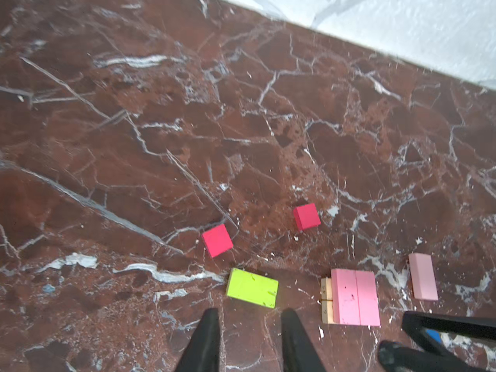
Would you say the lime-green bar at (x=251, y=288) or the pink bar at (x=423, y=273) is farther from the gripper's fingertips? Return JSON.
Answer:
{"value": "pink bar"}
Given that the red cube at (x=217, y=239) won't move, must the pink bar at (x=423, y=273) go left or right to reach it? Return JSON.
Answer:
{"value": "left"}
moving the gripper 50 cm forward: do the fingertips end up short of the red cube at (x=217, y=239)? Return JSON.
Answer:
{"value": false}
